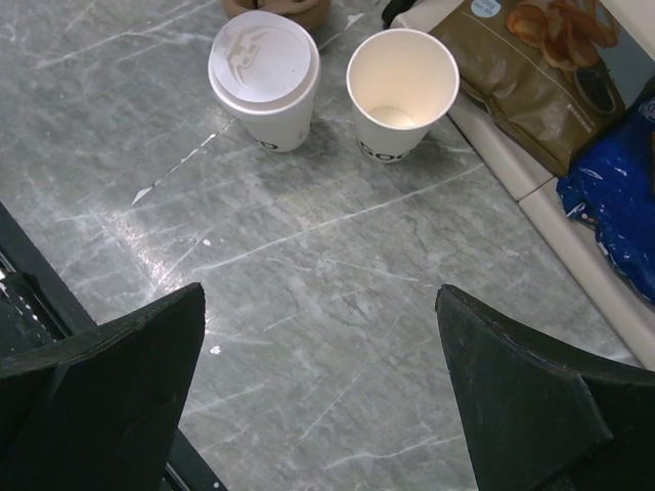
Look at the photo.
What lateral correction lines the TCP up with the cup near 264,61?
5.2 centimeters to the left
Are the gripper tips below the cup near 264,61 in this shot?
yes
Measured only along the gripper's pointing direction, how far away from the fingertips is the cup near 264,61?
around 22.8 centimeters
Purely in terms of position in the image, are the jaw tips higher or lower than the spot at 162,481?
higher
